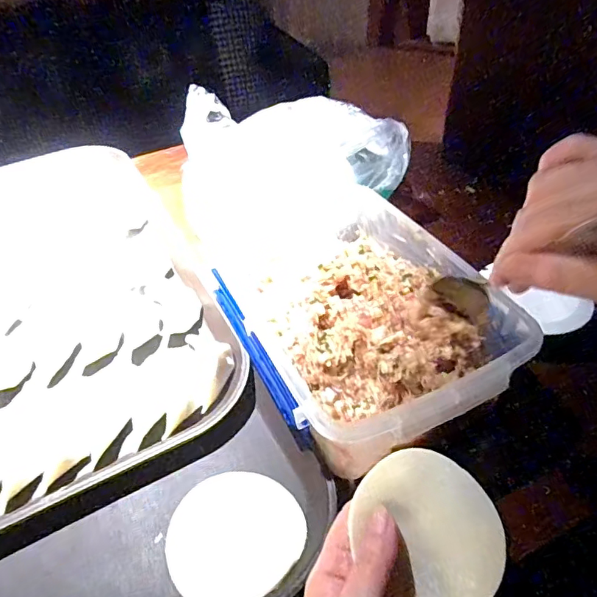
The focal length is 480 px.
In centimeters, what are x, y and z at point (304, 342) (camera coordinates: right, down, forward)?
(0.5, 3.4, 36.7)

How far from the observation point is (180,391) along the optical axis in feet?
1.247

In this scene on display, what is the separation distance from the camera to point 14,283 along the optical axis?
0.490 m

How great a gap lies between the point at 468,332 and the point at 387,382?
0.218ft

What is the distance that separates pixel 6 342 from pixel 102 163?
298 millimetres

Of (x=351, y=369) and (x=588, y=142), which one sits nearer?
(x=588, y=142)

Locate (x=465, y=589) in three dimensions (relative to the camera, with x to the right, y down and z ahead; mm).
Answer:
(87, 152, 251)

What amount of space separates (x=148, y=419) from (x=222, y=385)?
0.060m

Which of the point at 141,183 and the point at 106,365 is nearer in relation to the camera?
the point at 106,365

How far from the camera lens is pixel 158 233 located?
0.535m

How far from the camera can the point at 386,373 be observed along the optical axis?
336 mm

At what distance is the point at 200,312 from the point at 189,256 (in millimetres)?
73

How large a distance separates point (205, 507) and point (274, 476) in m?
0.051

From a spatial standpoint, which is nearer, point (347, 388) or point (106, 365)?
point (347, 388)

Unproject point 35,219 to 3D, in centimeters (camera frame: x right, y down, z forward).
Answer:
(-31.9, -9.6, 58.2)

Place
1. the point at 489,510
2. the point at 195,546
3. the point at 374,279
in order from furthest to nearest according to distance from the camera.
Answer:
the point at 374,279, the point at 195,546, the point at 489,510

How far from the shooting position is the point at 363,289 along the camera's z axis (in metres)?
0.400

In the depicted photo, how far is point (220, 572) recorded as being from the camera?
0.297m

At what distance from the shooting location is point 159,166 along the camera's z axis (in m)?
0.712

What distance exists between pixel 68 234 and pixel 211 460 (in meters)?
0.341

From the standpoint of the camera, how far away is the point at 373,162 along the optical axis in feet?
1.777

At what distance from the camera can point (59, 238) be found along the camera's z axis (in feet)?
1.809

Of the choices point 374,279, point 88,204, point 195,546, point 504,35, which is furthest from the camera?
point 88,204
